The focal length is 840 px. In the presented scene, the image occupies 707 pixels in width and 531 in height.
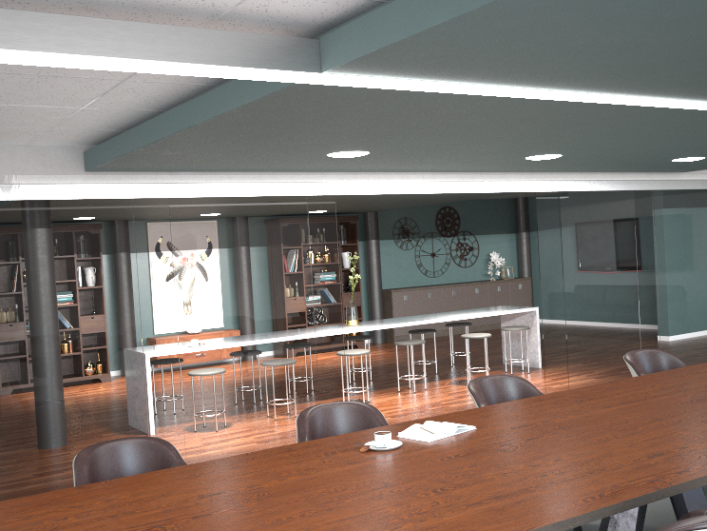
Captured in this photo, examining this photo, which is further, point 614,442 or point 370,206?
point 370,206

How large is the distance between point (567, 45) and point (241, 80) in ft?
4.16

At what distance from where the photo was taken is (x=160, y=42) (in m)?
2.42

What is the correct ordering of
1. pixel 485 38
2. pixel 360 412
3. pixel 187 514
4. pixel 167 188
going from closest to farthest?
pixel 485 38 < pixel 187 514 < pixel 360 412 < pixel 167 188

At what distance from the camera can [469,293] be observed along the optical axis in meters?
13.9

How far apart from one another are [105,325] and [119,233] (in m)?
0.59

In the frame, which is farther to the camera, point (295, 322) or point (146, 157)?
point (295, 322)

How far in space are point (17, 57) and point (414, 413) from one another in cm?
568

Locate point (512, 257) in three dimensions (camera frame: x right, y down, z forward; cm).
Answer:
(283, -14, 1494)

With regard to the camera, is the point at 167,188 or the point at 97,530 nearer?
the point at 97,530

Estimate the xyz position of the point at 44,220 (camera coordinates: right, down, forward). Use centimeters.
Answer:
(-186, -27, 512)

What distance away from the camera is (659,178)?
26.3 ft

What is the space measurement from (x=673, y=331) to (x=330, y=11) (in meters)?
6.65

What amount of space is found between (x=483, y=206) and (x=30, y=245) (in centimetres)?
1043

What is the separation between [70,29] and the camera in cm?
229

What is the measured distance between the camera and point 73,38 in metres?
2.29

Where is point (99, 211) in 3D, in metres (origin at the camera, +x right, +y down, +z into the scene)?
(-1.59, -0.33, 5.30)

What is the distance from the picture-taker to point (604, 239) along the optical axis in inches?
304

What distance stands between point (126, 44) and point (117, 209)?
3.12 metres

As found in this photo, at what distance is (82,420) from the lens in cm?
522

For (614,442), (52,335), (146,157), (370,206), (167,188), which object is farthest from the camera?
(370,206)

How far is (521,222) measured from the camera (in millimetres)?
14798

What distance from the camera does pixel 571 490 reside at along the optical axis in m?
2.51
